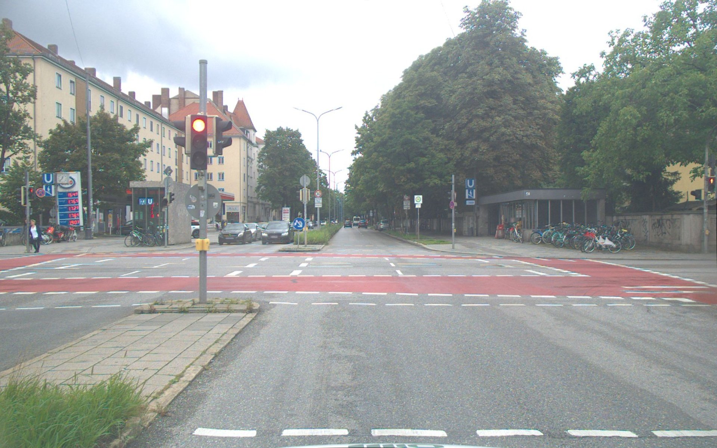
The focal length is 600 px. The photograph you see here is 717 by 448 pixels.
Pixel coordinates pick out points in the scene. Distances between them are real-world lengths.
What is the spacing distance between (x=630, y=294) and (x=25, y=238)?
99.7 ft

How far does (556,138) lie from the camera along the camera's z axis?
41465mm

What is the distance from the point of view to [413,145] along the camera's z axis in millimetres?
46446

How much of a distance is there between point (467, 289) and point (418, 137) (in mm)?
34628

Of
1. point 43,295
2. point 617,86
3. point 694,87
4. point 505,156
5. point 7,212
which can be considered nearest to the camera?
point 43,295

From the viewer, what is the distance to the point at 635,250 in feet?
93.4

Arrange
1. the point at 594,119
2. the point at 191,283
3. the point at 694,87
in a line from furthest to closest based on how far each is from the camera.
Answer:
the point at 594,119 → the point at 694,87 → the point at 191,283

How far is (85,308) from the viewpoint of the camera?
10720mm

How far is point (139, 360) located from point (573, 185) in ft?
126

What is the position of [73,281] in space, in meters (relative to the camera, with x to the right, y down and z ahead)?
(-7.66, 1.54, 15.91)

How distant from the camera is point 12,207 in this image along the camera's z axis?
53019 mm

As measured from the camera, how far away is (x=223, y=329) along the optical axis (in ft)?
27.1

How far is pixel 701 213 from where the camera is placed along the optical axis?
27.6 metres

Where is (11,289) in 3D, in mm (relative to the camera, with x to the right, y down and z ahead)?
(-8345, 1562, 14233)

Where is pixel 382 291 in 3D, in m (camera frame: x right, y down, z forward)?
(0.39, 1.46, 12.99)

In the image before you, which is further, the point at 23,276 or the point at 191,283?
the point at 23,276

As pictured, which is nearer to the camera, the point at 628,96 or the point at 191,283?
the point at 191,283

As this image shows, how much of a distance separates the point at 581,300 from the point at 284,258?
46.9 feet

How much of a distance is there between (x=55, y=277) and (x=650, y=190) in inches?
1157

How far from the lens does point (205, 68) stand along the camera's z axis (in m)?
10.1

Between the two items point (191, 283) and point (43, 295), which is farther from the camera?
point (191, 283)

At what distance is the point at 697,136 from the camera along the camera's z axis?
2779cm

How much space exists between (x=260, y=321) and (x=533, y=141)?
136ft
